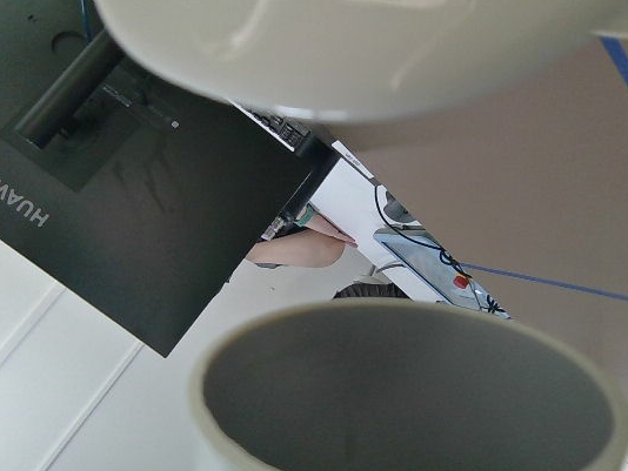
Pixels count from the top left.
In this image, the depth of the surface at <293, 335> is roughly 14 cm.
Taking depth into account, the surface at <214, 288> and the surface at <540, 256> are 40 cm apart.
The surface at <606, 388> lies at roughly 12 cm from the camera.
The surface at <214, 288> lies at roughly 69 cm from the camera.
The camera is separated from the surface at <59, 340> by 234 cm.
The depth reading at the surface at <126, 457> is 247 cm.
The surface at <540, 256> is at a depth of 62 cm.
